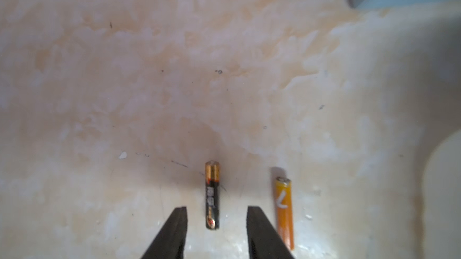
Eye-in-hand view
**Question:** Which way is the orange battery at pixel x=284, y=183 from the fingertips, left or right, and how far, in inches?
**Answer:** 1.8 right

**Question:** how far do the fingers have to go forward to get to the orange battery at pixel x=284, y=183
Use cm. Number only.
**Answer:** 2.6

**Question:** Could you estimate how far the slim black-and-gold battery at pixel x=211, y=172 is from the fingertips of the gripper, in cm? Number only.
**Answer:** 3.4

